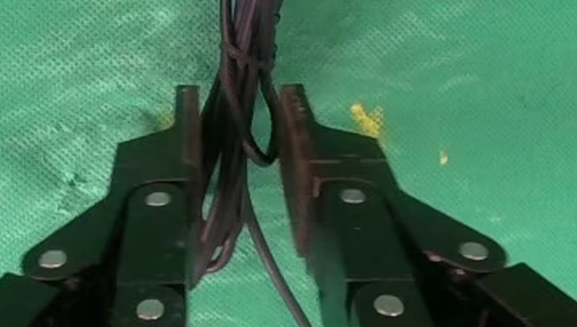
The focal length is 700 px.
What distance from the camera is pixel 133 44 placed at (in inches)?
6.26

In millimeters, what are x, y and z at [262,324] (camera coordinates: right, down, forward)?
(-8, 42, 187)

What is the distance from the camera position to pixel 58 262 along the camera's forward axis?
0.318 feet

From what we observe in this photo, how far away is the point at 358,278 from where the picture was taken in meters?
0.096

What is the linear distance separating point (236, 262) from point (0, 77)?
7.5 cm

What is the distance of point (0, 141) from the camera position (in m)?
0.155

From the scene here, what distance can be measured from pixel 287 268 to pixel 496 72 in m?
0.074

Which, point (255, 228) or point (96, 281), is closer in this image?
point (96, 281)

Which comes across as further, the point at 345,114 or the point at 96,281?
the point at 345,114

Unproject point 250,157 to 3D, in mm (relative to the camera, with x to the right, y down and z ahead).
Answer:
(-9, -1, 158)

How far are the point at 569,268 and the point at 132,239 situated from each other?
0.495 feet

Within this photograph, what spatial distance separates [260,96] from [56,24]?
0.163ft

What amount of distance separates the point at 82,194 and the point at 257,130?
4.5cm

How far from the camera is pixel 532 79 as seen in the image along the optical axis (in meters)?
0.191

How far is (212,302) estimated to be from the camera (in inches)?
7.19

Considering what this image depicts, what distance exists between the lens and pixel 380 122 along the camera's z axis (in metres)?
0.185

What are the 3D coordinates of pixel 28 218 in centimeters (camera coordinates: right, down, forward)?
(-6.2, 1.3, 16.2)

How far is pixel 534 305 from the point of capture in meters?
0.095

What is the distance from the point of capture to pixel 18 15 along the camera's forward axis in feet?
0.483

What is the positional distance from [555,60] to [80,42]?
123 mm
